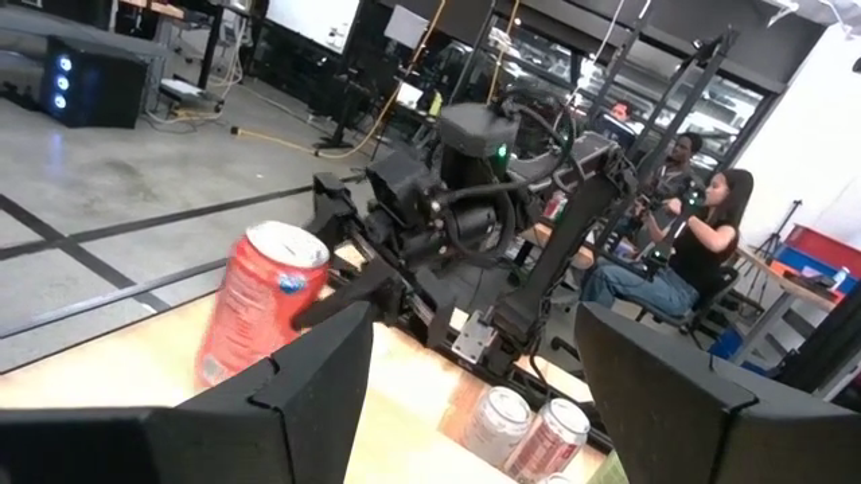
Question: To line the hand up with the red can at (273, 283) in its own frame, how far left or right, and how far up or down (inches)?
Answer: 4.4 left / 2.4 down

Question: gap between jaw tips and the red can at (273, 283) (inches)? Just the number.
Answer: 7.9

